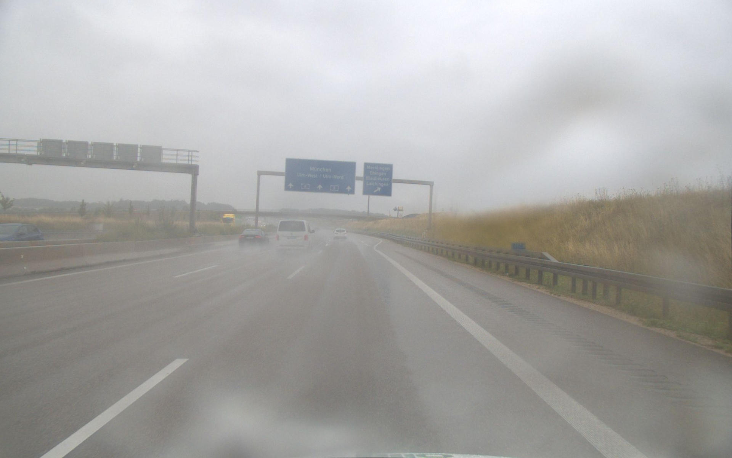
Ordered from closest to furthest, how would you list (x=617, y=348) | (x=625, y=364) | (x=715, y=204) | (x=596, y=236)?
(x=625, y=364) < (x=617, y=348) < (x=715, y=204) < (x=596, y=236)

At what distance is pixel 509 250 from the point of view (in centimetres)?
2511

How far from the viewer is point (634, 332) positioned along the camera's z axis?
9.44m

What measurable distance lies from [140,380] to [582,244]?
898 inches

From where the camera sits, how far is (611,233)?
24176 millimetres

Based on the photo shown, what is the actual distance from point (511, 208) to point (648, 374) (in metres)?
18.7

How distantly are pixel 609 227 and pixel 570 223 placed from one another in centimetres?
493

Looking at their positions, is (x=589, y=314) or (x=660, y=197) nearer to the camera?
(x=589, y=314)

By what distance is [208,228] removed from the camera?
159ft

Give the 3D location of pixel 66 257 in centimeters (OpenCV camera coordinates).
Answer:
(-1092, 109, 2201)

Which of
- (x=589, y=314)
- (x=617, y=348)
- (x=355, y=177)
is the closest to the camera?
(x=617, y=348)

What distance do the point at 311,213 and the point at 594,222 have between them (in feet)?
182

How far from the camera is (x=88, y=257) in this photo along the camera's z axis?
24.0m

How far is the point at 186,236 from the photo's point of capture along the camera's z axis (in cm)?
4052

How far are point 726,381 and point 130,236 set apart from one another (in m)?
29.1

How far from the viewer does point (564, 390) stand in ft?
19.6

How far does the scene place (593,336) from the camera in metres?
9.01

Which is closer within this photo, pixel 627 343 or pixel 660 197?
pixel 627 343

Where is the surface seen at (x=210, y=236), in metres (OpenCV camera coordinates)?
(-12.46, 0.78, 47.47)

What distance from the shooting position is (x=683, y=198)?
23.7 metres

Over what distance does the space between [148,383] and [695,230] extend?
17.8 m

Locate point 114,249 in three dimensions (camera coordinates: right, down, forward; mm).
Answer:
(-11185, 1009, 26777)

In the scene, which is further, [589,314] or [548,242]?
[548,242]
